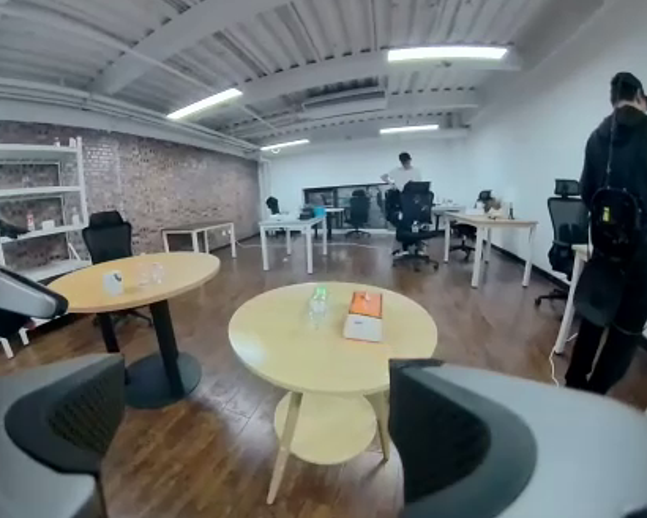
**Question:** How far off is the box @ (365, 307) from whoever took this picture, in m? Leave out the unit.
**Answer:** 0.61

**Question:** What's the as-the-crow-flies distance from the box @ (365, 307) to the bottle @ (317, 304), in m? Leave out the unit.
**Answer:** 0.16

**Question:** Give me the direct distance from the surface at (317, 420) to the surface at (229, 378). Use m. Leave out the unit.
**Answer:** 0.78

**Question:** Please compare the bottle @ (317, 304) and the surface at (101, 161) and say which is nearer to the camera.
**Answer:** bottle @ (317, 304)

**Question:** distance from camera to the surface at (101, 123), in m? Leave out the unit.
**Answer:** 2.06

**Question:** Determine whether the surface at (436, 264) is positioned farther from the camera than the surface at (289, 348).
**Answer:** Yes.

